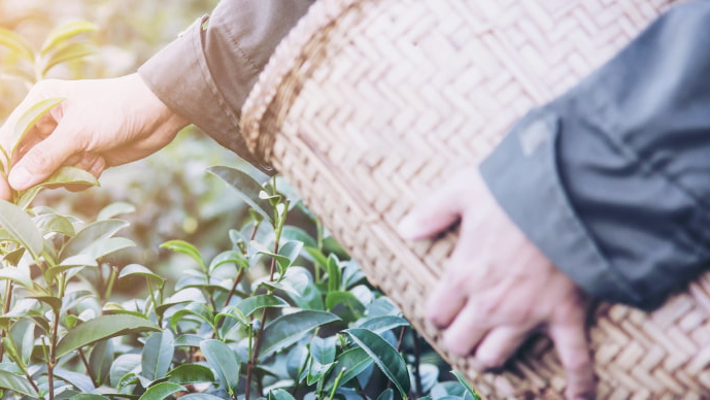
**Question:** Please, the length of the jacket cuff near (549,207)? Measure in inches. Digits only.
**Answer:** 5.0

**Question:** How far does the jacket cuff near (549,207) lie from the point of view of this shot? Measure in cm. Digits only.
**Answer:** 65.9

